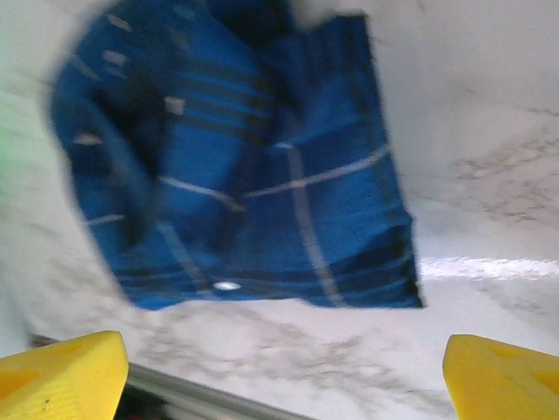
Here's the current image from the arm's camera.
pixel (159, 179) distance to camera ... 21.7 centimetres.
distance from camera to pixel (371, 253) ... 16.8 centimetres.
pixel (211, 218) observed depth ... 19.9 centimetres.
closest to lens, pixel (58, 290) or pixel (193, 161) ... Pixel (193, 161).
less depth (pixel (198, 349) vs pixel (177, 138)) ... Pixel (177, 138).
